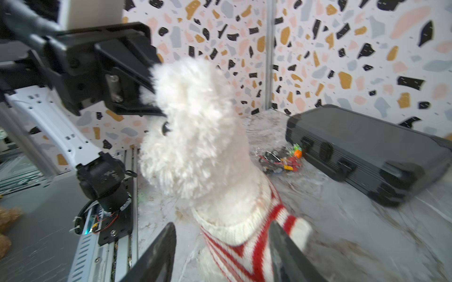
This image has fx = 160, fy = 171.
<question>Is the gap between the fingertips and the teddy bear at pixel column 195, row 161 smaller than 8 cm?
1) No
2) Yes</question>
<answer>2) Yes</answer>
<question>How much left-right adjustment before the fingers are lined up with the dark grey case at pixel column 368, row 152?
1) right by 34 cm
2) left by 34 cm</question>
<answer>1) right by 34 cm</answer>
<question>find the forward offset of the dark grey case at pixel column 368, row 152 from the fingertips along the gripper's pointing direction
1) 16 cm
2) 10 cm
3) 39 cm
4) 25 cm</question>
<answer>4) 25 cm</answer>
<question>Given the gripper's current pointing direction, how far ahead of the fingertips is the red-and-white striped sweater at pixel column 244, row 261? No need to be exact.</question>
<answer>2 cm</answer>
<question>Horizontal and vertical move so the jaws point at the red-and-white striped sweater at pixel column 244, row 261?
1) left by 2 cm, then up by 7 cm
2) right by 2 cm, then up by 7 cm
3) right by 2 cm, then down by 7 cm
4) left by 2 cm, then down by 7 cm</question>
<answer>3) right by 2 cm, then down by 7 cm</answer>
